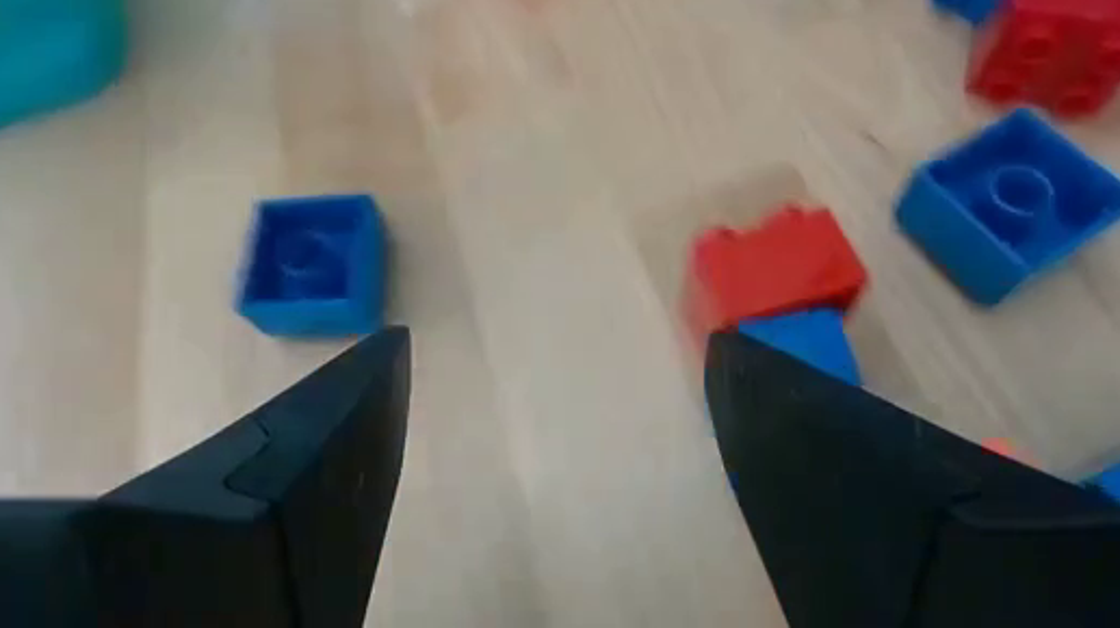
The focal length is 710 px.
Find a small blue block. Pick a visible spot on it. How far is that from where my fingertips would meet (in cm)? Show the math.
Where the fingertips would meet: at (567, 368), depth ≈ 11.0 cm
Small blue block: at (1008, 202), depth ≈ 15.8 cm
Ahead = object depth − fingertip depth = 15.8 − 11.0 = 4.8 cm
Right of the fingertips ≈ 10.5 cm
Down from the fingertips ≈ -2.9 cm
Distance = √(ahead² + right² + down²) = √(4.8² + 10.5² + (-2.9)²) = 11.9 cm
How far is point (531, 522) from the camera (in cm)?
15.8
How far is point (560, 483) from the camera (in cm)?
16.2
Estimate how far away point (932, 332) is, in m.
0.163
